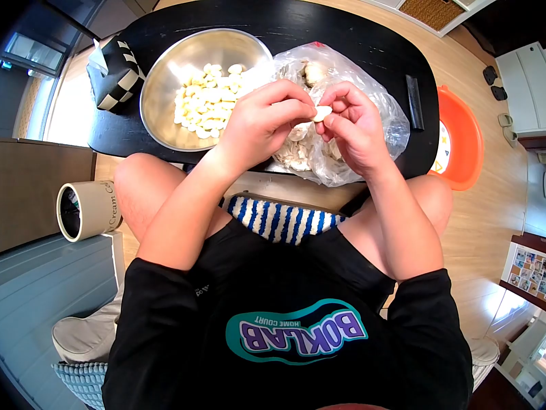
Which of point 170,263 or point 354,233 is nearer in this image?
point 170,263

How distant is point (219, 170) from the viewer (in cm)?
24.5

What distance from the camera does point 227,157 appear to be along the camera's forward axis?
0.780ft

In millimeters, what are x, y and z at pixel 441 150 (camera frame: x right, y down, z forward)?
(644, -219, 594)

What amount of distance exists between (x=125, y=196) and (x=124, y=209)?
2.6 cm

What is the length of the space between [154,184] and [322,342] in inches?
13.61

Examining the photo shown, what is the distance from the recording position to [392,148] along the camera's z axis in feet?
1.112

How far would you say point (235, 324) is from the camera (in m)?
0.227

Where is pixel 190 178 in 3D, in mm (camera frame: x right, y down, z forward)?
(-109, -35, 263)

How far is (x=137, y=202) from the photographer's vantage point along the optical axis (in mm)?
299

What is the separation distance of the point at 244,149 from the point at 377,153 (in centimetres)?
15.3

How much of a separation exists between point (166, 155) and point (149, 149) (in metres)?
0.046

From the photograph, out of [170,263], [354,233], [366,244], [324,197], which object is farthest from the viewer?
[324,197]

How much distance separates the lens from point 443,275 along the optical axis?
0.824ft

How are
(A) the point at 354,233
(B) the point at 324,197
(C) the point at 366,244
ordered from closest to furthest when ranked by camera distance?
1. (C) the point at 366,244
2. (A) the point at 354,233
3. (B) the point at 324,197

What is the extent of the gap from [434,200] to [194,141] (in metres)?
0.493

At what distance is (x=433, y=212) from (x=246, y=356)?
37.8 cm

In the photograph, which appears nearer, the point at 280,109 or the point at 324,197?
the point at 280,109

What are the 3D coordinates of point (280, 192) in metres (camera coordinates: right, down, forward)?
(0.028, -0.047, 0.812)

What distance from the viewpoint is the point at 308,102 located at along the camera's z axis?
0.214m

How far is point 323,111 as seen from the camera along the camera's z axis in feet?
0.743

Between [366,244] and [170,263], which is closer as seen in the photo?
[170,263]

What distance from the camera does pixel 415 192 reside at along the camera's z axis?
32.0 cm
